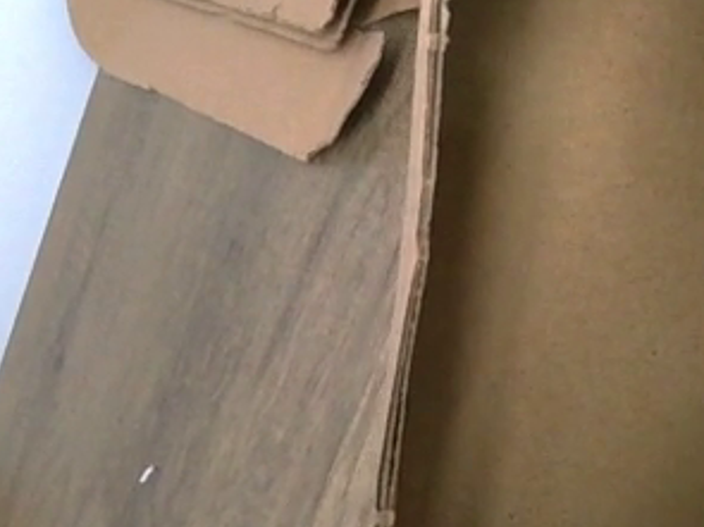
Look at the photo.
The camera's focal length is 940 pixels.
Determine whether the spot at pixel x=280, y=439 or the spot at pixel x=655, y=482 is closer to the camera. the spot at pixel x=655, y=482
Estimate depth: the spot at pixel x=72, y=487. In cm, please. 52.4cm
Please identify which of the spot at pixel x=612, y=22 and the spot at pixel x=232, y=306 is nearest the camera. the spot at pixel x=612, y=22
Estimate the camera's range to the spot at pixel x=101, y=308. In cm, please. 54.4cm
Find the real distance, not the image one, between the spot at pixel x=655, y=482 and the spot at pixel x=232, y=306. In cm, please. 34.0cm
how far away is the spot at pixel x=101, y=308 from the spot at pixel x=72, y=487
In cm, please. 10.3cm
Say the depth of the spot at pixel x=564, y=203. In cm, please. 10.8cm
